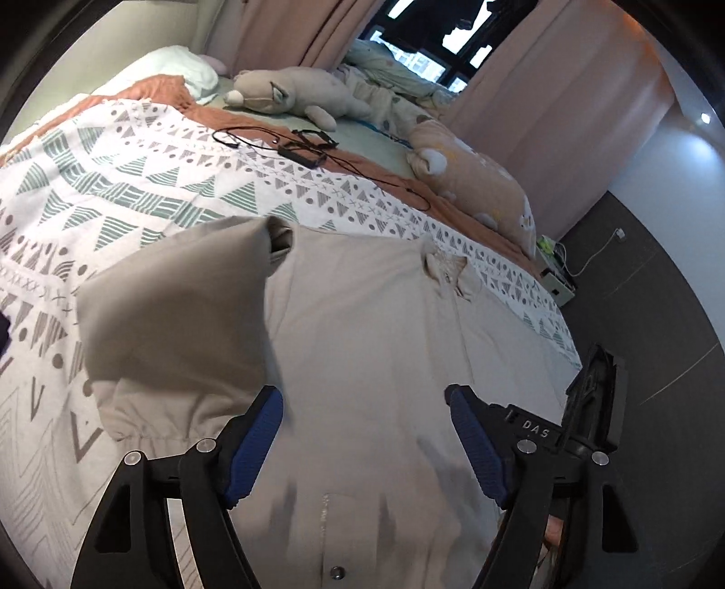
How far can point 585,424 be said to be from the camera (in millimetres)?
137

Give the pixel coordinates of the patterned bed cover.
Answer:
(136, 181)

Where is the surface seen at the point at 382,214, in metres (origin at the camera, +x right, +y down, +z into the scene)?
(0.042, -0.224, 0.591)

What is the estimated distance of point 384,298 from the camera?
1.365ft

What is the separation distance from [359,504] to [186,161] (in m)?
0.607

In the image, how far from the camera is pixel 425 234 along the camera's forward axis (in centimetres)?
56.2

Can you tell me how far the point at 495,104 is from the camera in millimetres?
1021

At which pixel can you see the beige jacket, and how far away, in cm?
[372, 326], 37.1 cm

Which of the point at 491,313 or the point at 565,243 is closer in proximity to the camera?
the point at 491,313

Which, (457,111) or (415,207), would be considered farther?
(457,111)

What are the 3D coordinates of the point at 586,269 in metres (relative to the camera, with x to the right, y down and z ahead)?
(1.533, -0.310, 1.449)

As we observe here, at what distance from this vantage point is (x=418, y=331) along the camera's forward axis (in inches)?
16.14

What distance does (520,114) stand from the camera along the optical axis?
104.1 centimetres

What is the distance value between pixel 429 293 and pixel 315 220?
242mm

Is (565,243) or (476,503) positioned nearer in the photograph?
(476,503)

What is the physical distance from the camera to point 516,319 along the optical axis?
0.627 metres

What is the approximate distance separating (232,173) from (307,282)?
0.279 m

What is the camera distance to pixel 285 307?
320mm

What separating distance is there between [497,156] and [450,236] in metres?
1.039
